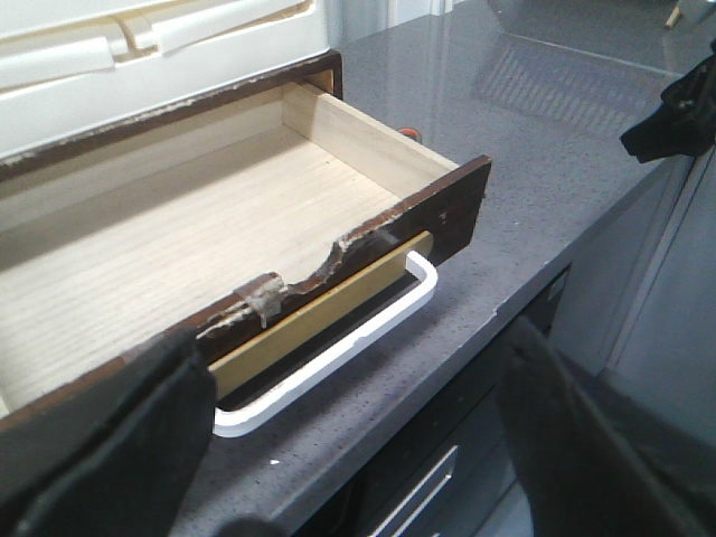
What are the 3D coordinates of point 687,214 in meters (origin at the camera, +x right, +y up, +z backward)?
(0.589, 0.053, -0.993)

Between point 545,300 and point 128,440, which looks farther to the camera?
point 545,300

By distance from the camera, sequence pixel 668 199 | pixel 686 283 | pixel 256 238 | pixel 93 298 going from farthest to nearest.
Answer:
pixel 686 283 > pixel 668 199 > pixel 256 238 > pixel 93 298

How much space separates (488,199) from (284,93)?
10.96 inches

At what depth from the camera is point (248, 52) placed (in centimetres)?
40.7

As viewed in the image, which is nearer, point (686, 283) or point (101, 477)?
point (101, 477)

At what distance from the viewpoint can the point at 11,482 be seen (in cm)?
6.1

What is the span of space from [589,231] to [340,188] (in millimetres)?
313

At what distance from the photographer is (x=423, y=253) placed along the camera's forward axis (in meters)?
0.36

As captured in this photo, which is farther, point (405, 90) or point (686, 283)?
point (686, 283)

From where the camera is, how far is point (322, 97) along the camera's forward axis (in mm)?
472

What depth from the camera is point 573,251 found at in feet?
1.97

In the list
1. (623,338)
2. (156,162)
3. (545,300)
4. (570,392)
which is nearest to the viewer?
(570,392)

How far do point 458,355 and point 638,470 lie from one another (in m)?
0.42

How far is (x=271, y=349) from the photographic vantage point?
0.29 meters

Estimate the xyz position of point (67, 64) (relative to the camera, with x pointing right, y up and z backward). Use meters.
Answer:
(-0.172, 0.106, -0.327)

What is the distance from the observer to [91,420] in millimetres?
74

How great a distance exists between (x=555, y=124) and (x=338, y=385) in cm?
53.7

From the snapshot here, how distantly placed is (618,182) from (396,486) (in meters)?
0.44

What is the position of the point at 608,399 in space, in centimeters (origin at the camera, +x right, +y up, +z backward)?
(3.7, -2.3, -8.3)

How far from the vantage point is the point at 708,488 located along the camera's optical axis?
0.212 feet

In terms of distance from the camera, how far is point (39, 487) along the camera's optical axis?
0.06 m

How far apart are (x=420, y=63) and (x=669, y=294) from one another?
0.67 m
